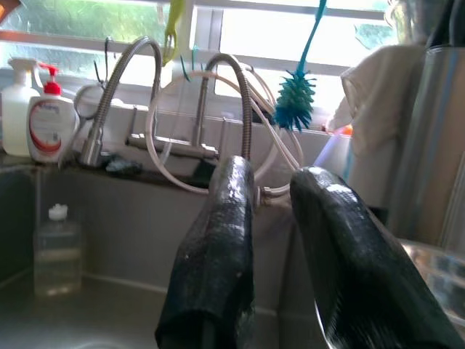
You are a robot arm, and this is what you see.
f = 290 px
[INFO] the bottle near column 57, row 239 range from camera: 0.514 m
